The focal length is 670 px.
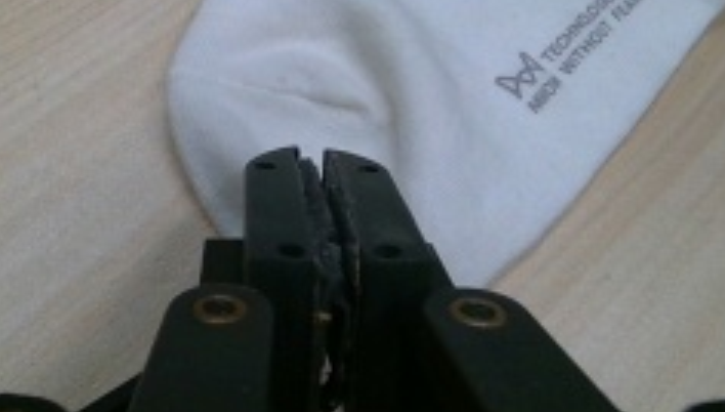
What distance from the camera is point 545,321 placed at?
12.2cm

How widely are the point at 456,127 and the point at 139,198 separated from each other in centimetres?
6.1

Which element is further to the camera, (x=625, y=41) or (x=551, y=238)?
(x=625, y=41)

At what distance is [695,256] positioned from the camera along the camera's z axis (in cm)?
13.5

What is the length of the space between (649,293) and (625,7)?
6.6 centimetres

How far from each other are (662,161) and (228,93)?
3.42 inches

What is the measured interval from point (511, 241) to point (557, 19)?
55 millimetres

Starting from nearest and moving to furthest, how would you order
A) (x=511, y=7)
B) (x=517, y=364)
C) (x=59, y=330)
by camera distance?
(x=517, y=364), (x=59, y=330), (x=511, y=7)

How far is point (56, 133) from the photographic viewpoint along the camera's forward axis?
0.371 ft

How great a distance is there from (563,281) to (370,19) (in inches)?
2.40

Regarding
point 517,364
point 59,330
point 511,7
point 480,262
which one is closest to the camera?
point 517,364

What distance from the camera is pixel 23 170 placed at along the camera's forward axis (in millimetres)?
109

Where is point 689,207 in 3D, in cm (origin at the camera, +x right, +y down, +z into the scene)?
(6.2, 0.0, 14.0)

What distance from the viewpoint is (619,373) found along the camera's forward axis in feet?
0.400

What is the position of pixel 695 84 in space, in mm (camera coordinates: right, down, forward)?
(70, -26, 153)

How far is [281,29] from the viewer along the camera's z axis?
0.131 meters

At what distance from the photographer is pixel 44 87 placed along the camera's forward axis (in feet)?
0.380

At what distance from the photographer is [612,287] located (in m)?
0.128

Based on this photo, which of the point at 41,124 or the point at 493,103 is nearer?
the point at 41,124

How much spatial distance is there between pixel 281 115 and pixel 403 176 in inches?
0.94

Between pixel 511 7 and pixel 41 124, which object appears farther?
pixel 511 7

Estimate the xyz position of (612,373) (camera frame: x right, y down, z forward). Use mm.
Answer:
(41, 28, 122)

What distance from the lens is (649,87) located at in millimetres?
149
